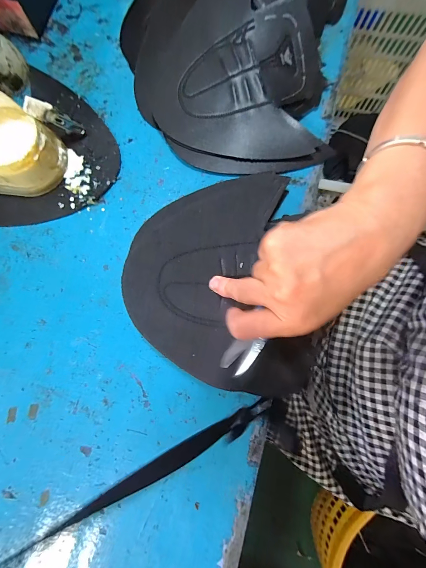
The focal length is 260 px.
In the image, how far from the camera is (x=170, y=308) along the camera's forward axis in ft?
0.806

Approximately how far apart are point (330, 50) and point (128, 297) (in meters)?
0.394

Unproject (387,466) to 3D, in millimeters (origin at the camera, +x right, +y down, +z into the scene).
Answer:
(169, 177, 256)

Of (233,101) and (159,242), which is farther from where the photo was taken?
(233,101)

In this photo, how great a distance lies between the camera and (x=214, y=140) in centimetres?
29.9

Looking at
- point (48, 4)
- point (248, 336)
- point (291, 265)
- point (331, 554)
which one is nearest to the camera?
point (291, 265)

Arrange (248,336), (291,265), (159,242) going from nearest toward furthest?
(291,265), (248,336), (159,242)

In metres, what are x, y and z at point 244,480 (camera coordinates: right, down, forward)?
(0.030, 0.186, 0.249)

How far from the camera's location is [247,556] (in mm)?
851

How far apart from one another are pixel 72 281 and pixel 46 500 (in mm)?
210

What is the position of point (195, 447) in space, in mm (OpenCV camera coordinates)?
(-12, 109, 176)

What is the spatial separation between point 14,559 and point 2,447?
0.321 feet

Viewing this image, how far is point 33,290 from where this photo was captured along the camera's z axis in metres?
0.283

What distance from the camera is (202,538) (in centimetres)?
24.1

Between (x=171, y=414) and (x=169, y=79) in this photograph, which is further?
(x=169, y=79)

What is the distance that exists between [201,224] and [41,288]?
186 millimetres

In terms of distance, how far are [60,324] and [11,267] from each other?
0.086m

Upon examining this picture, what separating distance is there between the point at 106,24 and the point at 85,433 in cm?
49.3

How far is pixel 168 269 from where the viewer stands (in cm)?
25.2

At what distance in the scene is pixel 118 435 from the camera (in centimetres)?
25.7

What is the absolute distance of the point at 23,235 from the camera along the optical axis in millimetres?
295

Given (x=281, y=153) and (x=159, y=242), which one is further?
(x=281, y=153)

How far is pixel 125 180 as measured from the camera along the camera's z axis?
0.999ft
